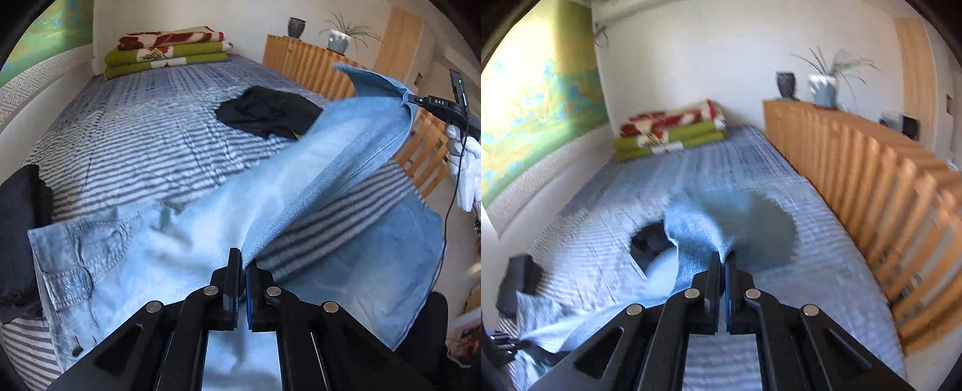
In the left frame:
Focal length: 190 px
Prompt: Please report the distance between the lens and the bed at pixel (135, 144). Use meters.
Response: ~0.393 m

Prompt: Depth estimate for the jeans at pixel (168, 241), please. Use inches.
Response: ~9.4 in

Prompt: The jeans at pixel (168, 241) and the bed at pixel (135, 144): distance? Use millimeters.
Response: ~300 mm

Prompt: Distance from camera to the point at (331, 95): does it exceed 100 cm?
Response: no

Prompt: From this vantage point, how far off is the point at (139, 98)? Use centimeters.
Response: ~55.6 cm

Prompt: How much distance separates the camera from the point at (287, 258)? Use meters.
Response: ~0.275 m

